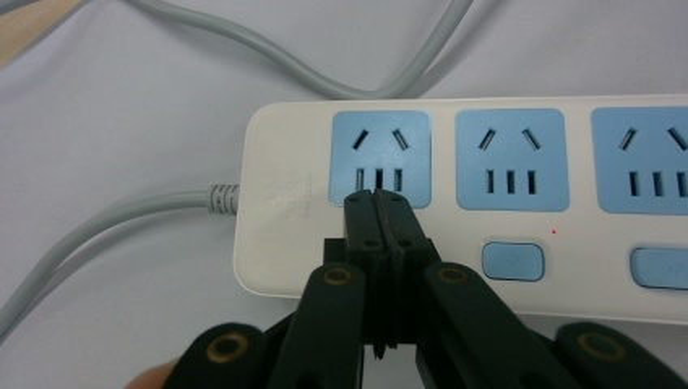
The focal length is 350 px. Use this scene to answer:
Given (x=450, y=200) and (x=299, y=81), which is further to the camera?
(x=299, y=81)

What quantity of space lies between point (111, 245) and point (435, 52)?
0.548 feet

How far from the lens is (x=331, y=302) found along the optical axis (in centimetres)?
6.4

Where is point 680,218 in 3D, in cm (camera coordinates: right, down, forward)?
(9.9, 0.7, 10.3)

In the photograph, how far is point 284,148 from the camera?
0.127 meters

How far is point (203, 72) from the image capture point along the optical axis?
17.4 centimetres

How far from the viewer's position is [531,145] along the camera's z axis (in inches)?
4.53

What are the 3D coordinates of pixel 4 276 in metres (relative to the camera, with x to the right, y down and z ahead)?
(-0.163, 0.039, 0.168)

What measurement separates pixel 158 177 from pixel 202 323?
0.232ft

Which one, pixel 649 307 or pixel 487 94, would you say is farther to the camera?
pixel 487 94

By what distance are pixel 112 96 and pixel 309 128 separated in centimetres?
12.2

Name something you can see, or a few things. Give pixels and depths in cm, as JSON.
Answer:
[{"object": "strip", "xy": [487, 195], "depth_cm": 11.3}]

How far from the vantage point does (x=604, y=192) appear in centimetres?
10.7

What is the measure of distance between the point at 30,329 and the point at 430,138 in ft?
0.644

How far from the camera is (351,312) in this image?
61 mm

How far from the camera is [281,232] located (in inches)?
4.78

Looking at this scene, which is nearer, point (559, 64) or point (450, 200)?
point (450, 200)

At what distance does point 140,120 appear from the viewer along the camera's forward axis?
17.4 centimetres
